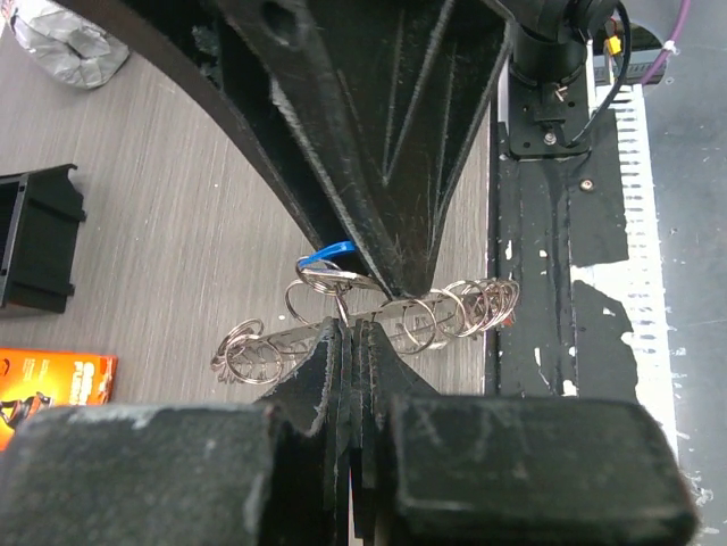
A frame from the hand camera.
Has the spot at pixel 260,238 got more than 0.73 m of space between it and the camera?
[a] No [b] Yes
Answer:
a
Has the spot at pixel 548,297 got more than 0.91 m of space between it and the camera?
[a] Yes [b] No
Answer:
b
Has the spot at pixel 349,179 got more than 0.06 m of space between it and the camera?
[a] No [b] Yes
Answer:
b
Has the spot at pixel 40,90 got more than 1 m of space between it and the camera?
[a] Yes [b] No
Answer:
b
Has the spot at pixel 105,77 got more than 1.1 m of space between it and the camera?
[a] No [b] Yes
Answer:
a
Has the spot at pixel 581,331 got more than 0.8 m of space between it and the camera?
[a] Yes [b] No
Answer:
b
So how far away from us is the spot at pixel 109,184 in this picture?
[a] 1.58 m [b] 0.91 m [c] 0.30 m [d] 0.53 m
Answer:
d
